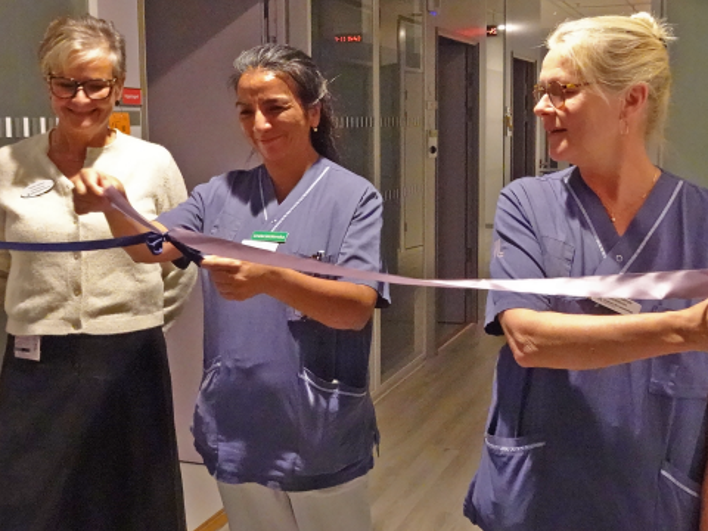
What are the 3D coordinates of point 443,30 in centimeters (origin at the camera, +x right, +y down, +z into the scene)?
(61, -162, 637)

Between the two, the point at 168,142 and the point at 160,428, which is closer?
the point at 160,428

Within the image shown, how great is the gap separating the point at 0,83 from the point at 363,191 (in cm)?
101

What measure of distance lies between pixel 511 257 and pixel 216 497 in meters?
2.45

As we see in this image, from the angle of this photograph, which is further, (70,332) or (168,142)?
(168,142)

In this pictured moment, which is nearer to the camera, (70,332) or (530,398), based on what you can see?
(530,398)

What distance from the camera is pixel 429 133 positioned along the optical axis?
6190 mm

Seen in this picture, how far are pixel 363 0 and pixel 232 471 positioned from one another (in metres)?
3.41

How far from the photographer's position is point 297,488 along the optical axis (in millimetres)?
1996

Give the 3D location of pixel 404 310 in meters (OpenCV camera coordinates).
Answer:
(0.32, 0.28, 5.85)

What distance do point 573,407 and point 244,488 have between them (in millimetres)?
914

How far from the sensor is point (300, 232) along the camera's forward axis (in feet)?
6.40

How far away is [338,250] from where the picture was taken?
1936 millimetres

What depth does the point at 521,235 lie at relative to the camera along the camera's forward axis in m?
1.41

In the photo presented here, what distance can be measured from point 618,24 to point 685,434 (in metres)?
0.60

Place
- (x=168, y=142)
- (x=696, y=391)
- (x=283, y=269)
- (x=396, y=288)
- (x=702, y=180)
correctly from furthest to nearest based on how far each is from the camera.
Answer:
(x=396, y=288) > (x=168, y=142) > (x=702, y=180) > (x=283, y=269) > (x=696, y=391)

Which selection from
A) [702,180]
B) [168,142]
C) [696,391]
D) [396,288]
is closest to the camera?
[696,391]

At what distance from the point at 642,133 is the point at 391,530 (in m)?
2.42

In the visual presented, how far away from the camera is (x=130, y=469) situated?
7.48 ft

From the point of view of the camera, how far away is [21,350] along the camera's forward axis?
2080 mm

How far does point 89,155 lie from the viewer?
2.06 metres

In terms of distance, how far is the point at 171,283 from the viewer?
91.3 inches

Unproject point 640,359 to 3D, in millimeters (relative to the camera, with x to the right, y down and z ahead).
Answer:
(391, 128, 1264)
